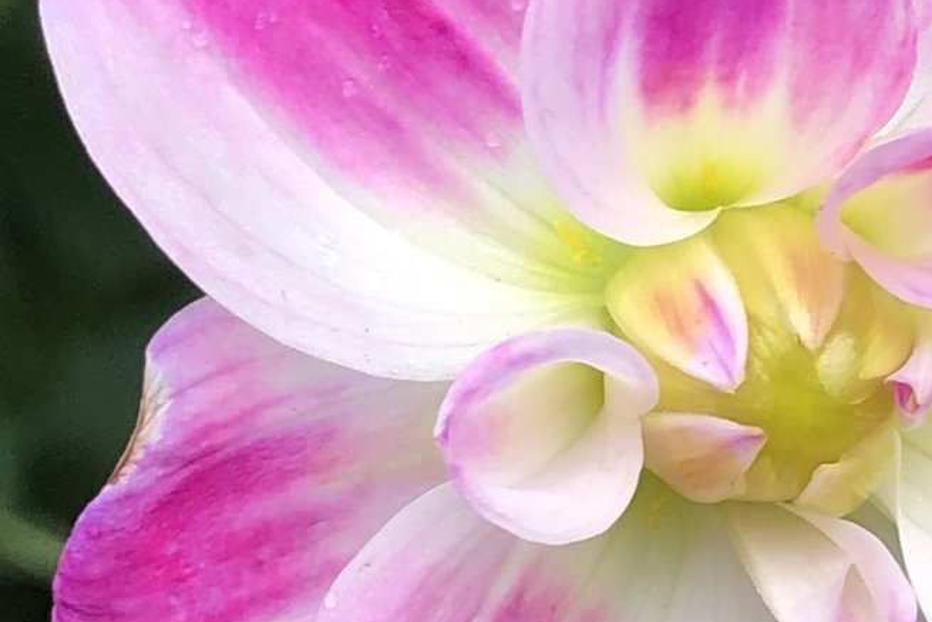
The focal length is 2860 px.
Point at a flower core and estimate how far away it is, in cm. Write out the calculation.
Location: (776, 360)
Edge pixels: (615, 275), (895, 429)
Size in pixels = sqrt((895 - 615)**2 + (429 - 275)**2) = 320 px
Real size ~ 2.2 cm
Distance = focal length * real size / size in pixels = 2860 * 2.2 / 320 = 19.7 cm
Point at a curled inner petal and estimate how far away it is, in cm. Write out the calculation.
Location: (548, 433)
Edge pixels: (485, 518), (616, 339)
Size in pixels = sqrt((616 - 485)**2 + (518 - 339)**2) = 222 px
Real size ~ 1.4 cm
Distance = focal length * real size / size in pixels = 2860 * 1.4 / 222 = 18.0 cm
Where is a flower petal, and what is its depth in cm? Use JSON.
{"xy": [329, 86], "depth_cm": 18.7}
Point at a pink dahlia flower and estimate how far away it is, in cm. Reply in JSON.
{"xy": [719, 360], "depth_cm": 18.7}
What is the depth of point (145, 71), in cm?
18.1
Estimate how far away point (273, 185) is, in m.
0.18
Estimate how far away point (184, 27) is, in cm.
18.2
